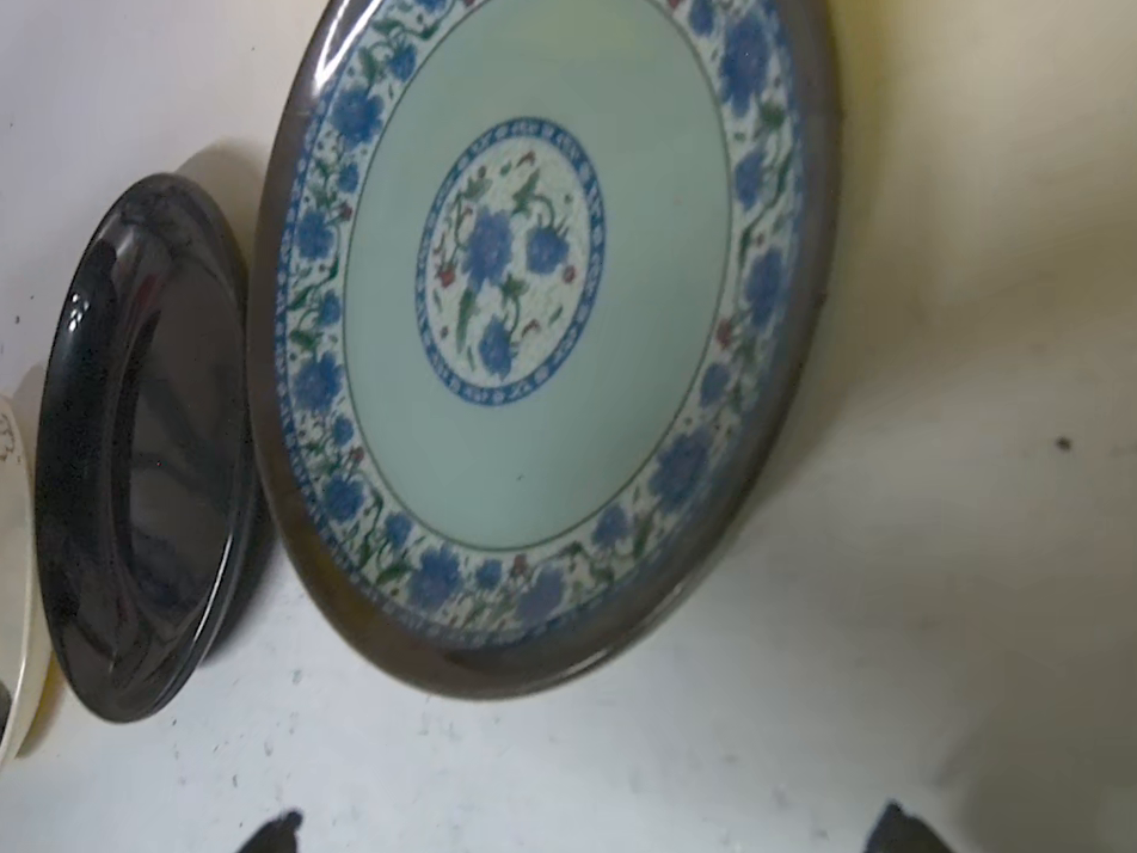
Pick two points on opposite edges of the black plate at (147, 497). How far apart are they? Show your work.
Physical size: about 14.5 cm
Opposite edges: (126, 192), (161, 705)
Apparent size = sqrt((161 - 126)^2 + (705 - 192)^2) = 514 px
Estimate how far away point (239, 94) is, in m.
0.253
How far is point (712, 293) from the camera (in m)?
0.130
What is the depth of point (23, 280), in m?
0.384
